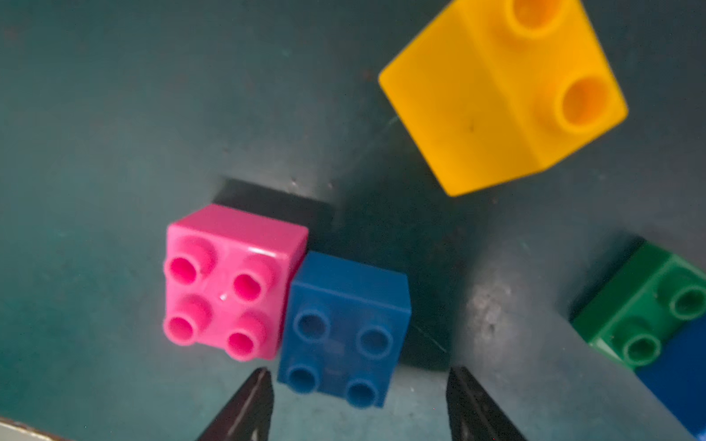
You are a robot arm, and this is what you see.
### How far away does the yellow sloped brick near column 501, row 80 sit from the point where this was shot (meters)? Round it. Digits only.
0.05

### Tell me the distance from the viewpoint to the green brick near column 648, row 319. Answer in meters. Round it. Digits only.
0.08

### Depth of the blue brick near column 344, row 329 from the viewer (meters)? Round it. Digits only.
0.08

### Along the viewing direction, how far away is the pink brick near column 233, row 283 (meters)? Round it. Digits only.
0.07

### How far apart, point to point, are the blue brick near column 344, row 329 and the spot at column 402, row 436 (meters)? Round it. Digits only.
0.07

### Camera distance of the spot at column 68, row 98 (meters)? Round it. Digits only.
0.09

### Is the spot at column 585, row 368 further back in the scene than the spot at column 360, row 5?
yes

